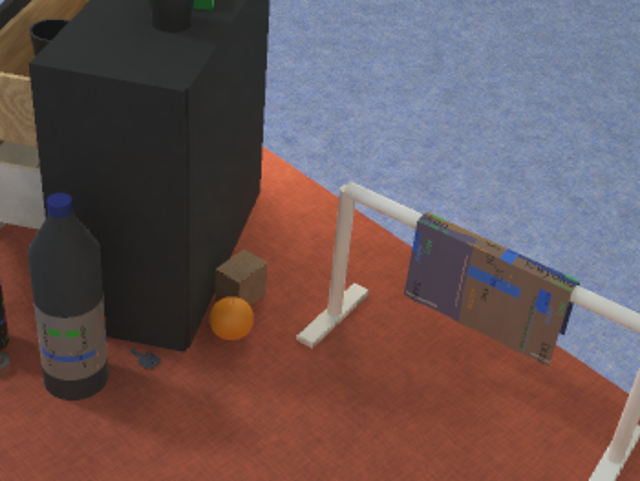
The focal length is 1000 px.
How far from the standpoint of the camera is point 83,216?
1385mm

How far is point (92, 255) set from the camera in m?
1.29

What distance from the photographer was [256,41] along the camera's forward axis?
61.64 inches

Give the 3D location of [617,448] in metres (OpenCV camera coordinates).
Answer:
(0.408, 0.286, 1.359)

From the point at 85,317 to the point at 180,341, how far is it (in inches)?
7.66

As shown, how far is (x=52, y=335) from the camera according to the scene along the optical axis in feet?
4.41

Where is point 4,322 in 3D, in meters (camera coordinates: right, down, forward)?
(-0.447, 0.116, 1.461)

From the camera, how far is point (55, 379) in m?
1.40

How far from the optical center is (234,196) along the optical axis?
162.5 centimetres

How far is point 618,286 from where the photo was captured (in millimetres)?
2778

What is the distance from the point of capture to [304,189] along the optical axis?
185.4cm
